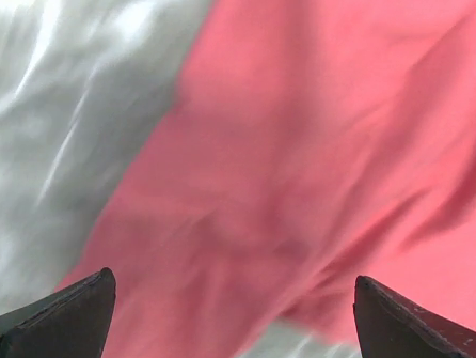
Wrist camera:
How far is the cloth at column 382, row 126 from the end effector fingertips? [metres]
0.134
